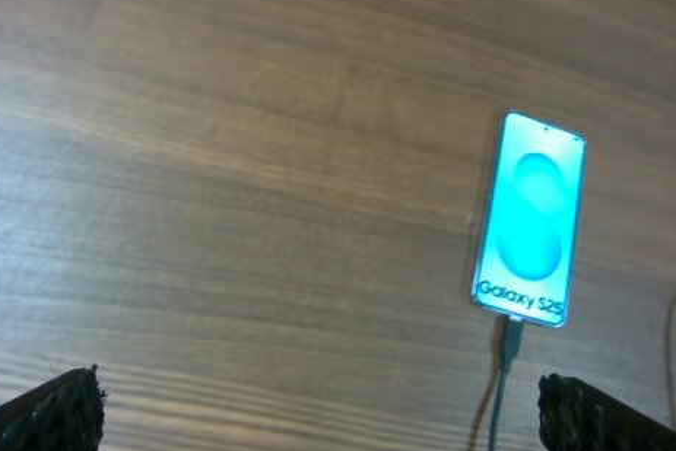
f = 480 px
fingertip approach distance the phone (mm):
226
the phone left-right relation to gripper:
right
